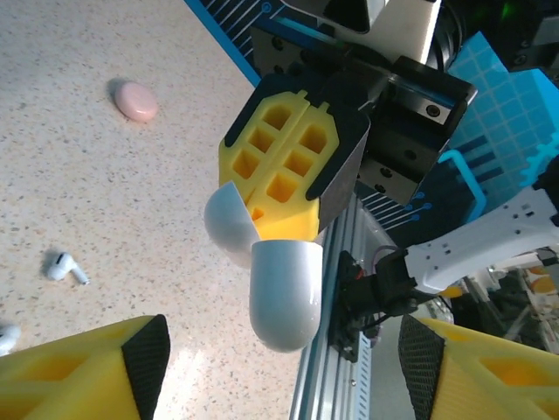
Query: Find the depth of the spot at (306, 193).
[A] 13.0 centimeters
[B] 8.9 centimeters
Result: A
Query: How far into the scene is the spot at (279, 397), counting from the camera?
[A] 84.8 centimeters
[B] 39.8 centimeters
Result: B
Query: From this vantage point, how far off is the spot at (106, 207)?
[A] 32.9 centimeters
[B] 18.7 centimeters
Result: A
